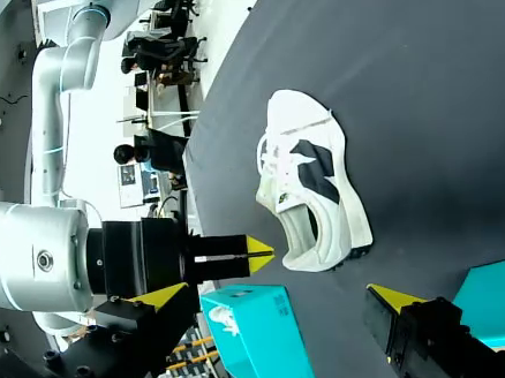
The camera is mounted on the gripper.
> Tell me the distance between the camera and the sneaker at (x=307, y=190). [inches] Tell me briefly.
Maybe 12.0 inches.
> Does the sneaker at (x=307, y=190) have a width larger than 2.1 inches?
yes
